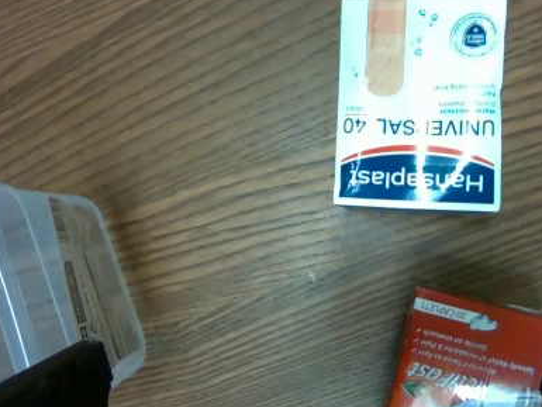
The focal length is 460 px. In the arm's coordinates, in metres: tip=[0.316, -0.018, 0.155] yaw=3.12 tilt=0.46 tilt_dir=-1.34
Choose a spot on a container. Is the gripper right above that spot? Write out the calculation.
Container: at (0, 285)
Where the gripper would land: (356, 267)
Error right in the image ≈ -0.134 m
Error up in the image ≈ 0.001 m
Image right, in the arm's axes = (cos(yaw), sin(yaw)) = (cos(3.12), sin(3.12)) = (-1.000, 0.022)
Image up, in the arm's axes = (-sin(yaw), cos(yaw)) = (-0.022, -1.000)
Move = error right × image right + error up × image up = -0.134 × (-1.000, 0.022) + 0.001 × (-0.022, -1.000) = (0.134, -0.004) m
Goal = tip + move = (0.316, -0.018) + (0.134, -0.004) = (0.450, -0.022) m
Distance to move = √(0.134² + (-0.004)²) = 0.134 m
Lined up (within 0.02 m)? 0.134 ≥ 0.02, so no
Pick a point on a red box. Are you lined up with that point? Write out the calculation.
Red box: at (466, 403)
Where the gripper would land: (356, 267)
Error right in the image ≈ 0.055 m
Error up in the image ≈ -0.061 m
Image right, in the arm's axes = (cos(yaw), sin(yaw)) = (cos(3.12), sin(3.12)) = (-1.000, 0.022)
Image up, in the arm's axes = (-sin(yaw), cos(yaw)) = (-0.022, -1.000)
Move = error right × image right + error up × image up = 0.055 × (-1.000, 0.022) + (-0.061) × (-0.022, -1.000) = (-0.054, 0.062) m
Goal = tip + move = (0.316, -0.018) + (-0.054, 0.062) = (0.262, 0.044) m
Distance to move = √((-0.054)² + 0.062²) = 0.082 m
Lined up (within 0.02 m)? 0.082 ≥ 0.02, so no
